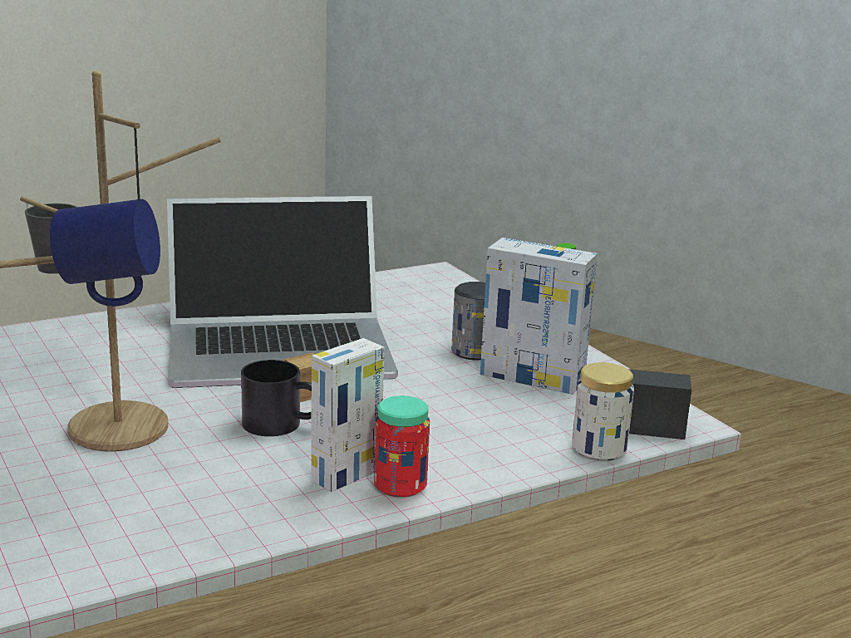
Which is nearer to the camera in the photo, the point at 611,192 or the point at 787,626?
the point at 787,626

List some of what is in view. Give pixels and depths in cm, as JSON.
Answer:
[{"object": "can", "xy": [468, 320], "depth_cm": 184.1}, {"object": "jar", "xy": [602, 411], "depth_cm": 153.3}]

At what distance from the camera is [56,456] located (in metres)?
1.519

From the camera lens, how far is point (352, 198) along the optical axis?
2.003 meters

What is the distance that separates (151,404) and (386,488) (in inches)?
16.55

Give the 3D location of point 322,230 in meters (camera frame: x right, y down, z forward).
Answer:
(-0.176, -0.151, 1.987)

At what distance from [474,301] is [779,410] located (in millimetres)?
2393

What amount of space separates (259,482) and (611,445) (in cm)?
46.4

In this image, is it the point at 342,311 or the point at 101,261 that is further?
the point at 342,311

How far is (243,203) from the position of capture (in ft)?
6.455

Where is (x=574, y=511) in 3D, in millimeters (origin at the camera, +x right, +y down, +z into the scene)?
(415, 536, 3254)

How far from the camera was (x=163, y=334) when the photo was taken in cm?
191.7

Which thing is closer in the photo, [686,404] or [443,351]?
[686,404]

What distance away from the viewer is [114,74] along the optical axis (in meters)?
3.939

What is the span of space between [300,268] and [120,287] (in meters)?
2.388

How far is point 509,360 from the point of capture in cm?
178.5

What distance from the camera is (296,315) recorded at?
1966 mm

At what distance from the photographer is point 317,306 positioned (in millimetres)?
1974
